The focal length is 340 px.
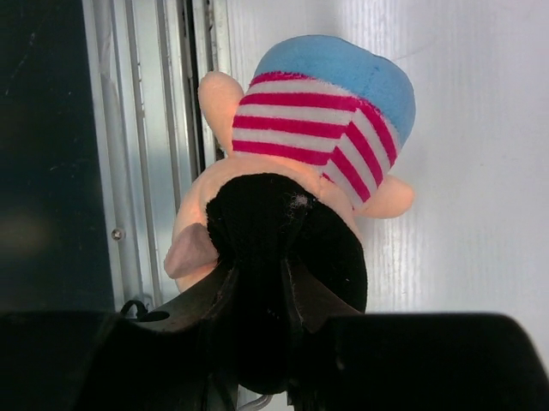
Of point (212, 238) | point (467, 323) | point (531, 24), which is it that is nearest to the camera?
point (467, 323)

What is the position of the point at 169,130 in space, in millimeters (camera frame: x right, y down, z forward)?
(-94, -68, 296)

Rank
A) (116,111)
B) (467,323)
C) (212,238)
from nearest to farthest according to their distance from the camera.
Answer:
(467,323)
(212,238)
(116,111)

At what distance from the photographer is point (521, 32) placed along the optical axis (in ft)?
0.803

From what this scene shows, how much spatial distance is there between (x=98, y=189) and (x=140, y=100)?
9.0cm

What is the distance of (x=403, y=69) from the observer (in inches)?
10.24

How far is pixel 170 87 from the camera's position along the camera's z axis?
0.960 ft

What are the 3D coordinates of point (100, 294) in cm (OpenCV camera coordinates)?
(-16.6, 8.2, 31.8)

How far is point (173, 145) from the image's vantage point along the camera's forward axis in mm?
297

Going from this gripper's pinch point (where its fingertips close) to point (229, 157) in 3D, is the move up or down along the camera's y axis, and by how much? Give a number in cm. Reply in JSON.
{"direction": "up", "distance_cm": 4.4}

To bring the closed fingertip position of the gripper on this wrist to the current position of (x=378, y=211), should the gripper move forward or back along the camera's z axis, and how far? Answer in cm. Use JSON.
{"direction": "forward", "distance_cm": 4.5}

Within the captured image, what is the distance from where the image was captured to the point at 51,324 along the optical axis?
0.034 metres

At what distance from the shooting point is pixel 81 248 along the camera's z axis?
317 millimetres

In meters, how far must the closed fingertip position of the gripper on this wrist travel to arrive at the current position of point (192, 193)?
0.044

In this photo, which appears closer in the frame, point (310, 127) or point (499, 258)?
point (310, 127)

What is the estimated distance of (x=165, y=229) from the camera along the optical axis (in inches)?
11.94

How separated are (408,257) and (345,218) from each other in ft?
0.465

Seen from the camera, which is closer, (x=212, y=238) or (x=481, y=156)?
(x=212, y=238)

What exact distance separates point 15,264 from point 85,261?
7.7 cm

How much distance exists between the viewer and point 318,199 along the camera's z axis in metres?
0.146

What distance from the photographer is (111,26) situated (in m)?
0.296

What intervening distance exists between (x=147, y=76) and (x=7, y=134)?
6.02 inches

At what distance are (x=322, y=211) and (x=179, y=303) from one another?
80mm

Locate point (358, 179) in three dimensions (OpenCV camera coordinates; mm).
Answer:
(38, -14, 160)

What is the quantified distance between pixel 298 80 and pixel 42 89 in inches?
11.16

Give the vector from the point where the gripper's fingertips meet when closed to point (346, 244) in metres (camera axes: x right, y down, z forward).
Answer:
(0.037, -0.003, 0.004)

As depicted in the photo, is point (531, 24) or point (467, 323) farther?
point (531, 24)
